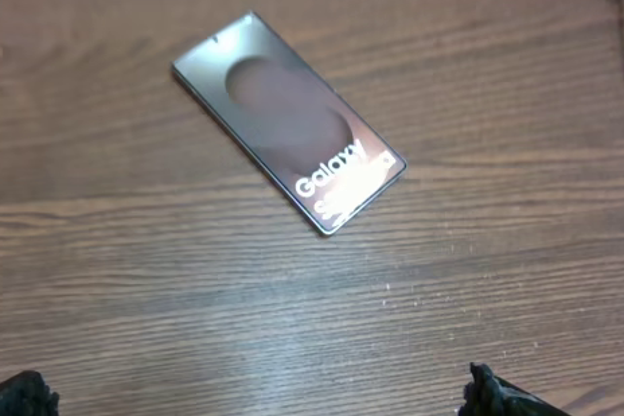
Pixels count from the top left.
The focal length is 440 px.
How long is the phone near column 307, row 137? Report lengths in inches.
I'd put the phone near column 307, row 137 at 6.4 in.

